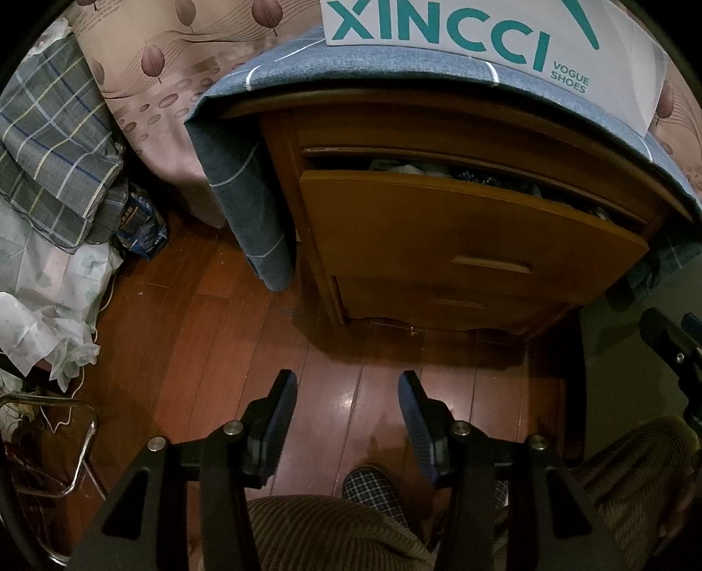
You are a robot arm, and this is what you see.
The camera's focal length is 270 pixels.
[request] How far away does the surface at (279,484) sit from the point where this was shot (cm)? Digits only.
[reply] 42.9
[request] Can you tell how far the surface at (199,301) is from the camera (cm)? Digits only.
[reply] 62.6
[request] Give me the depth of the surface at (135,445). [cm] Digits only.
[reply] 46.5
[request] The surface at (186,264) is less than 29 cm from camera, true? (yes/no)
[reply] no
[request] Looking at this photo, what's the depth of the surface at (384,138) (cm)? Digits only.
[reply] 18.9
